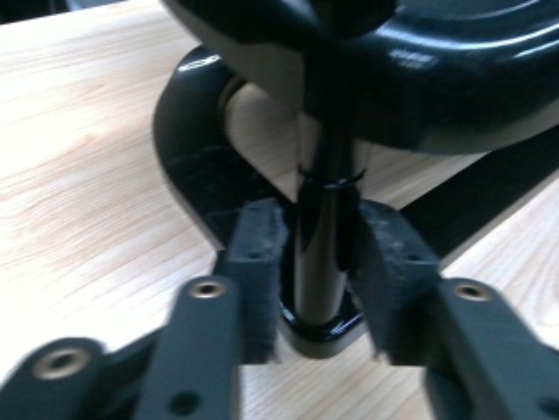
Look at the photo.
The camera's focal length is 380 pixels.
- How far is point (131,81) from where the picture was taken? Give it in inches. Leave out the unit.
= 11.0
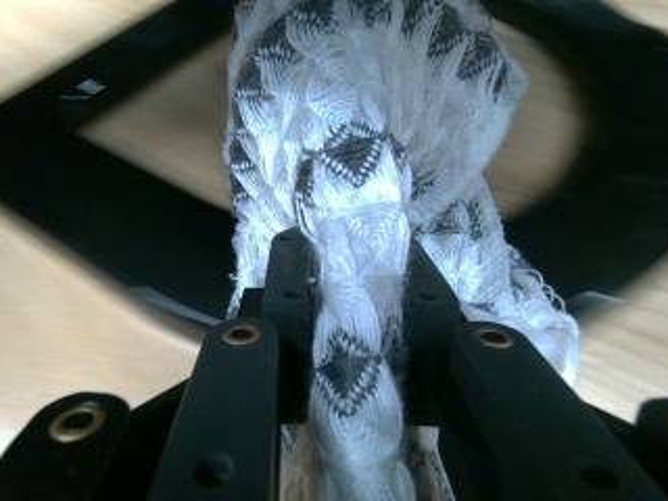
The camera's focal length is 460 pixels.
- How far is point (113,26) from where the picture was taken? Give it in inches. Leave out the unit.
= 8.7
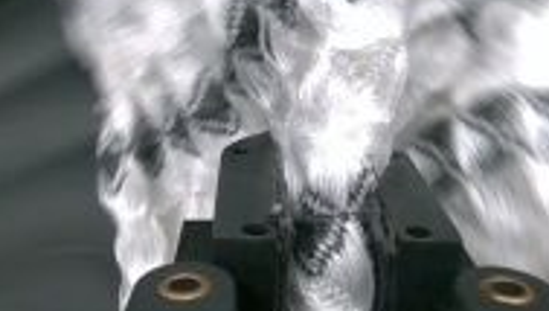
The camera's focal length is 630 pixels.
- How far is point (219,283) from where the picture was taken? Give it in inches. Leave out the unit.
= 2.9
